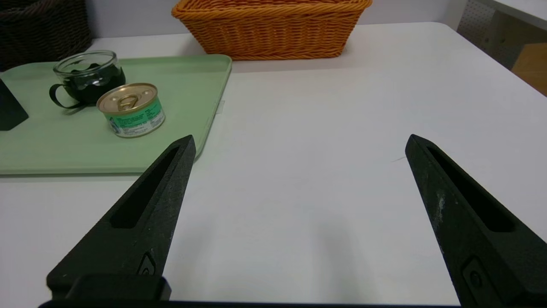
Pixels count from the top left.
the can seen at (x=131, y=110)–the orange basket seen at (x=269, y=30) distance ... 0.231 m
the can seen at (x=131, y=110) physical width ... 0.058 m
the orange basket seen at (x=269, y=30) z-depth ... 0.409 m
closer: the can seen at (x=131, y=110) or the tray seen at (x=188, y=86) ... the can
